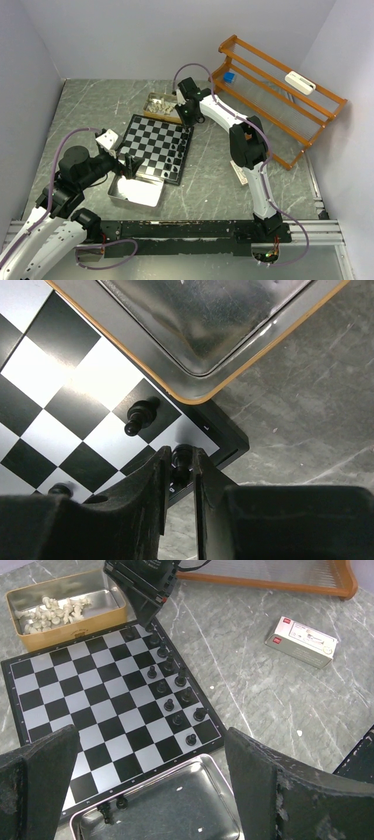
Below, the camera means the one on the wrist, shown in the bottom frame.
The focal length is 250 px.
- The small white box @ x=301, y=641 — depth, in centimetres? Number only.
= 45.3
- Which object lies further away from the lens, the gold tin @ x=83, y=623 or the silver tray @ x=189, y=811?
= gold tin
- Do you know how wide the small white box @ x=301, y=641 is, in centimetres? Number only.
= 6.1
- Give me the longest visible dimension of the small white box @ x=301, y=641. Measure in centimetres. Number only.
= 11.4
